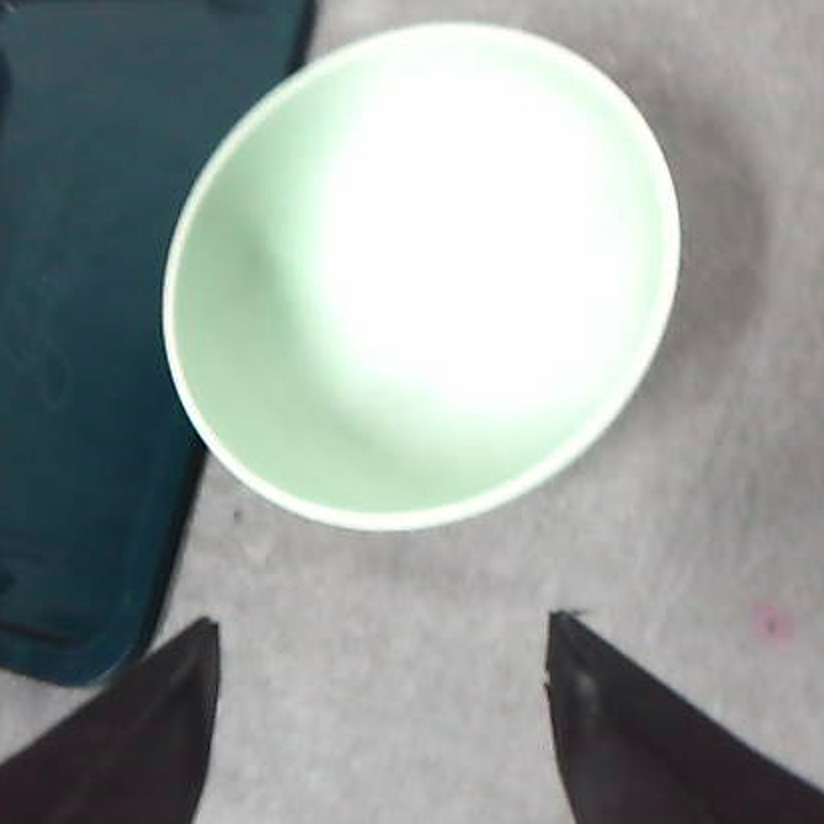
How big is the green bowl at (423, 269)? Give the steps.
Real size ≈ 13.5 cm
Edges: (180, 396), (661, 156)
Size in pixels = √((661 − 180)² + (396 − 156)²) = 538 px
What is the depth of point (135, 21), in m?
0.350
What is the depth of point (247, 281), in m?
0.274
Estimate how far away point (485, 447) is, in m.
0.265
